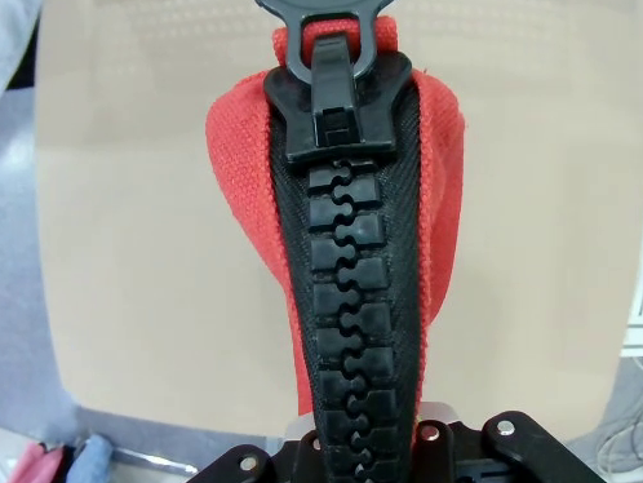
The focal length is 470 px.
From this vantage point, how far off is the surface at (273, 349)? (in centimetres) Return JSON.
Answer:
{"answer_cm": 42.6}
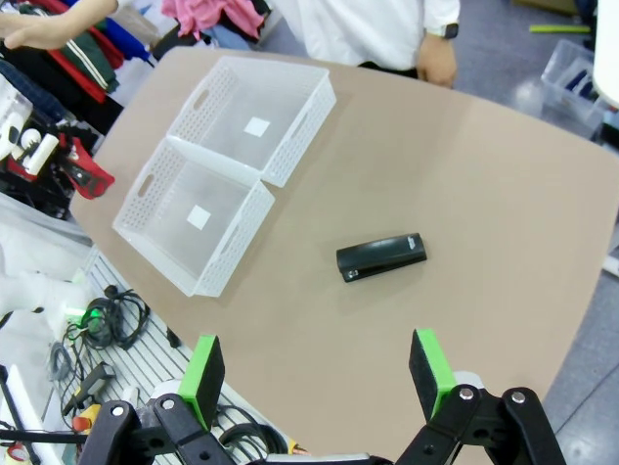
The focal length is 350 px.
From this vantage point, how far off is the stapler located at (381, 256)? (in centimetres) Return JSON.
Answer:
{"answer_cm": 44.9}
